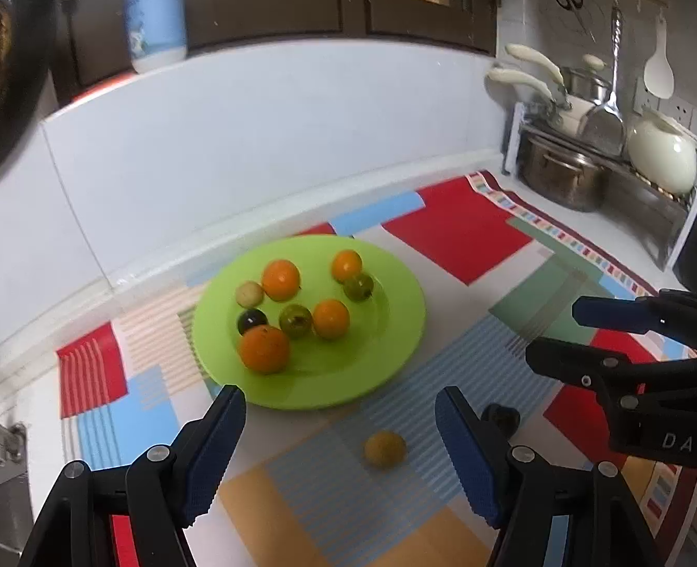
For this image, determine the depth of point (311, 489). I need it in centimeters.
About 18.1 cm
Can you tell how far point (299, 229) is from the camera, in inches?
About 15.2 in
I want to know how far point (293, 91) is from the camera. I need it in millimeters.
About 297 mm
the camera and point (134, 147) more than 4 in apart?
Yes
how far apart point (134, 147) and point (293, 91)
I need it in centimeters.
About 17.4 cm
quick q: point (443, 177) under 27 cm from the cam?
No
